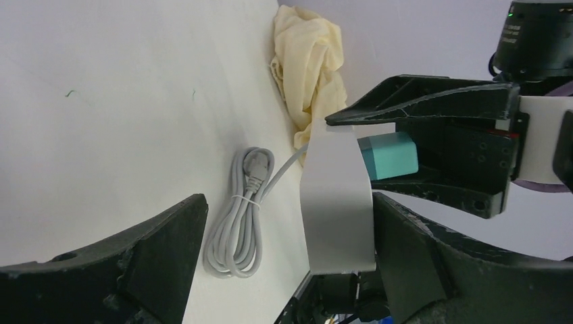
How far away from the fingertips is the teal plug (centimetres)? 10.9
